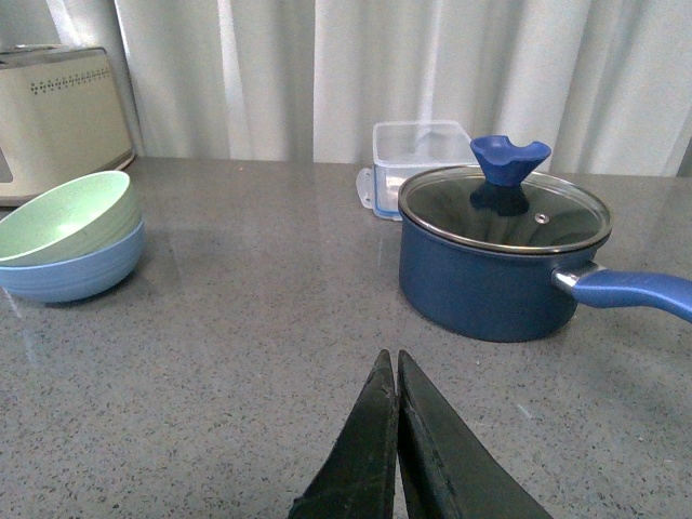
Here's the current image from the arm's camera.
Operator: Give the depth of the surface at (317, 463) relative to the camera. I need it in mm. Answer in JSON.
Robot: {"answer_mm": 247}
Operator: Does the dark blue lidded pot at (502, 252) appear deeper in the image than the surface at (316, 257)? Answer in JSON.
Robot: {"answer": false}
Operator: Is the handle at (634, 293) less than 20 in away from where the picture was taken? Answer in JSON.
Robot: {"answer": true}
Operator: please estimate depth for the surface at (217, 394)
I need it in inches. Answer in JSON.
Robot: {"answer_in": 11.5}
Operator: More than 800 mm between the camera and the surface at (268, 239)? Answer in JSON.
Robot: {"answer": false}
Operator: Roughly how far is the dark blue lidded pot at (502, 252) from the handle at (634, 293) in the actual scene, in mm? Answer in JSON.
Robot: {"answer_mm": 79}
